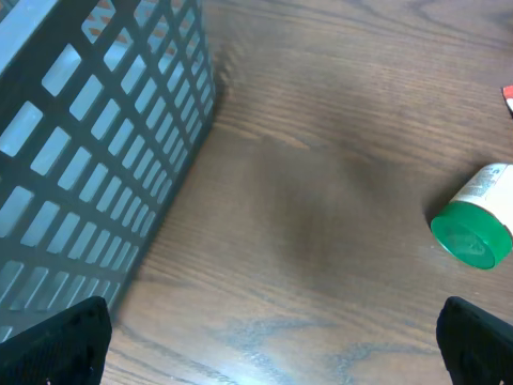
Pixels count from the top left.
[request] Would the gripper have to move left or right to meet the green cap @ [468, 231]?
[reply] Right.
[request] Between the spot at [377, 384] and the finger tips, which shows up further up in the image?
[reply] The finger tips.
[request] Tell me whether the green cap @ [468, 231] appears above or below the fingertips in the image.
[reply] Above.
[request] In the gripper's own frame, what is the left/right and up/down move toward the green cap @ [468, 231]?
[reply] Right 17.3 centimeters and down 9.1 centimeters.
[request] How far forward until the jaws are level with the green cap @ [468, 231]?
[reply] Approx. 18.6 centimeters.
